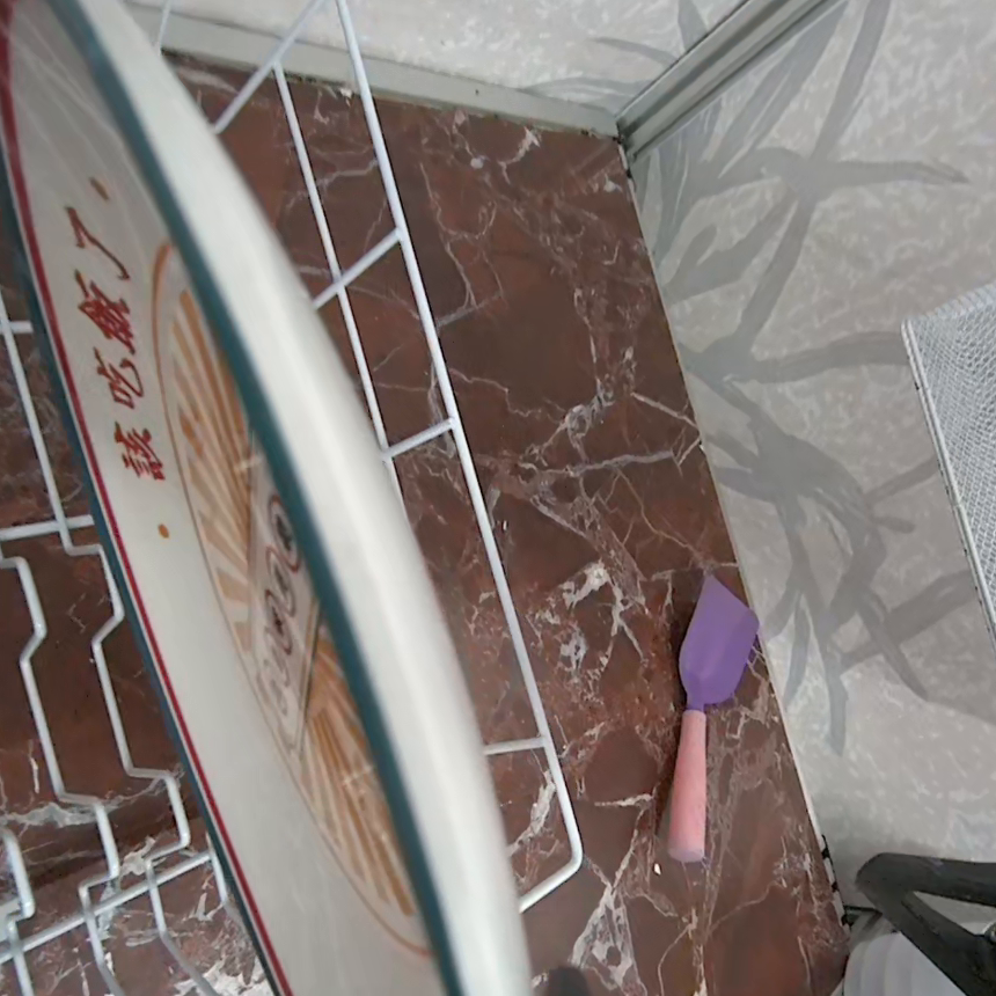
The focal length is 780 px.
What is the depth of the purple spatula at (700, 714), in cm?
57.3
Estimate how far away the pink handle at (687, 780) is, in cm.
52.3
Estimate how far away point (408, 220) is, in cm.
51.3
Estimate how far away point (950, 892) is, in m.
0.238
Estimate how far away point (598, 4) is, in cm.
57.5
